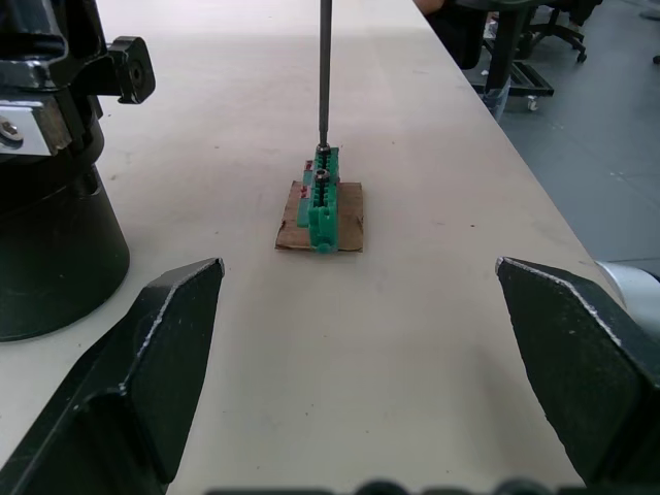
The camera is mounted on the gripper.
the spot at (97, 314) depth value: 11 cm.
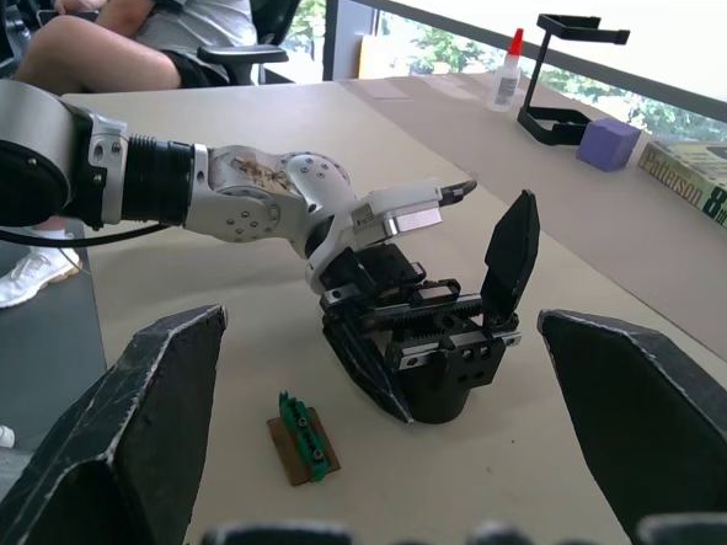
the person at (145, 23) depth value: 123 cm.
